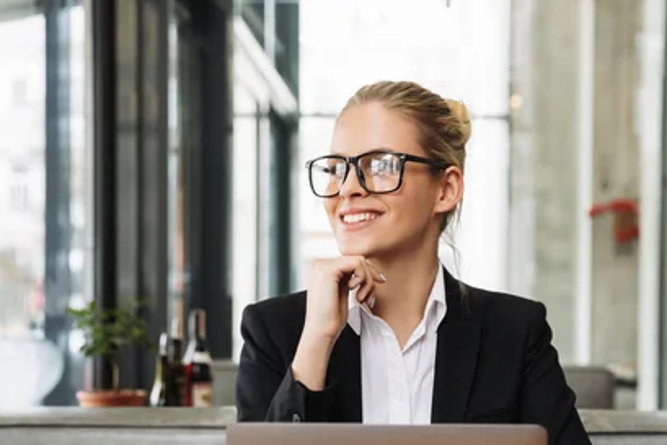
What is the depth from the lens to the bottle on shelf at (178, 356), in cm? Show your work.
Edges: (177, 318), (178, 406)
Actual size across the line of sight: about 25.2 cm
Size in the image = sqrt((178 - 177)^2 + (406 - 318)^2) = 88 px
Focal length: about 1300 px
Distance = focal length * actual size / size in the image = 1300 * 25.2 / 88 = 372.3 cm
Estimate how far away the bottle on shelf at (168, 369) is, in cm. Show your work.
Edges: (166, 332), (166, 406)
Actual size across the line of sight: about 20.8 cm
Size in the image = 406 - 332 = 74 px
Distance = focal length * actual size / size in the image = 1300 * 20.8 / 74 = 365.4 cm
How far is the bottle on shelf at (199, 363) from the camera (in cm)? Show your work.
Edges: (195, 309), (199, 407)
Actual size across the line of sight: about 27.8 cm
Size in the image = sqrt((199 - 195)^2 + (407 - 309)^2) = 98 px
Distance = focal length * actual size / size in the image = 1300 * 27.8 / 98 = 368.8 cm
